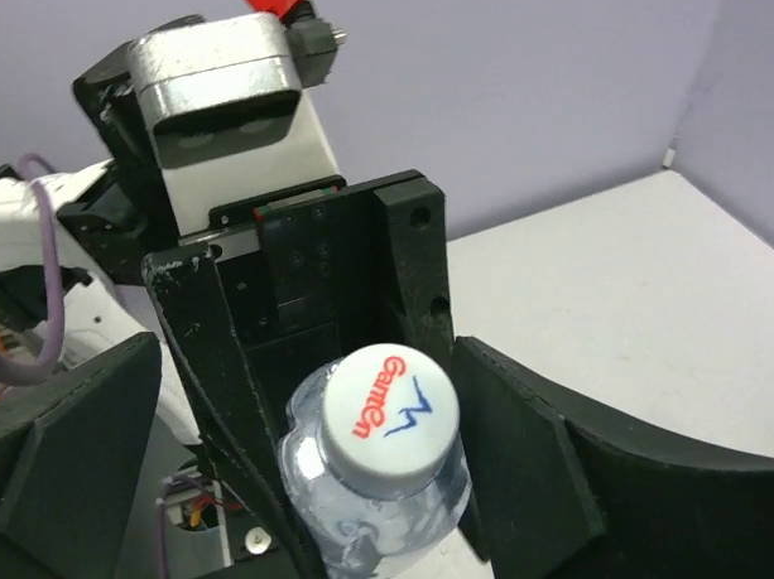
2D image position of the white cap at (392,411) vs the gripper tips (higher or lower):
lower
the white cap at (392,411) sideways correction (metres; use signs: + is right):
+0.02
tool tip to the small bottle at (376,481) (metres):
0.04
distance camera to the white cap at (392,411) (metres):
0.13
